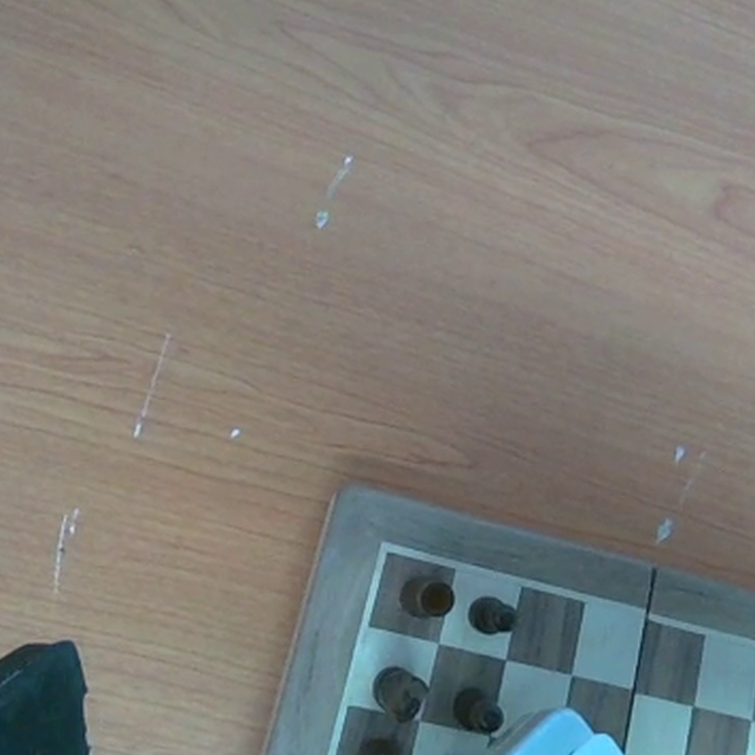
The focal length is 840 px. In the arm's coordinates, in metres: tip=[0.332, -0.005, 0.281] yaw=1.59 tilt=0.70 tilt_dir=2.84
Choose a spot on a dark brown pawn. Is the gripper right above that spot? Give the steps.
Dark brown pawn: pixel (477, 711)
Where the gripper would land: (272, 613)
Gap right in the picture ≈ 0.074 m
Gap up in the picture ≈ -0.035 m
Picture right, in the arm's axes = (cos(yaw), sin(yaw)) = (cos(1.59), sin(1.59)) = (-0.019, 1.000)
Picture up, in the arm's axes = (-sin(yaw), cos(yaw)) = (-1.000, -0.019)
Move = gap right × picture right + gap up × picture up = 0.074 × (-0.019, 1.000) + (-0.035) × (-1.000, -0.019) = (0.034, 0.075) m
Target = tip + move = (0.332, -0.005) + (0.034, 0.075) = (0.366, 0.070) m
Distance to move = √(0.034² + 0.075²) = 0.082 m
Lined up (within 0.02 m)? 0.082 ≥ 0.02, so no
